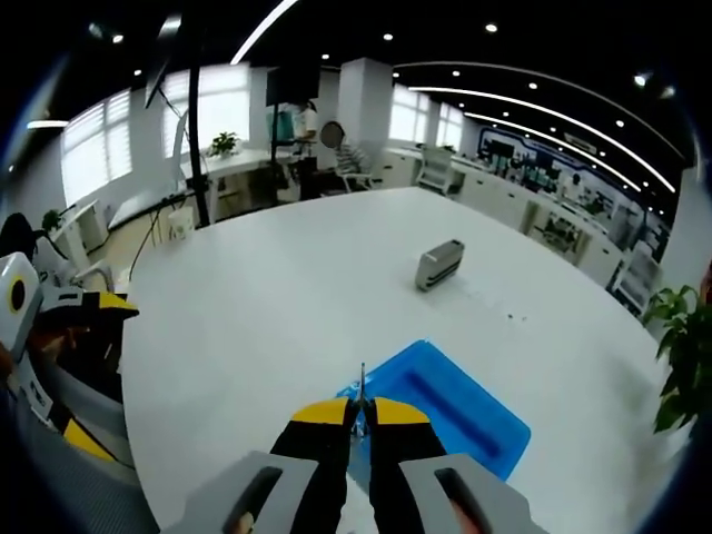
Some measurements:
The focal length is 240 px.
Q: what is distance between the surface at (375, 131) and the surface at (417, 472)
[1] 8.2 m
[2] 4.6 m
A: 2
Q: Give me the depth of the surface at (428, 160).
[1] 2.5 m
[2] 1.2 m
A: 1
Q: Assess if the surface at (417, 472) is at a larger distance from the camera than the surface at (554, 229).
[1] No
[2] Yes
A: 1
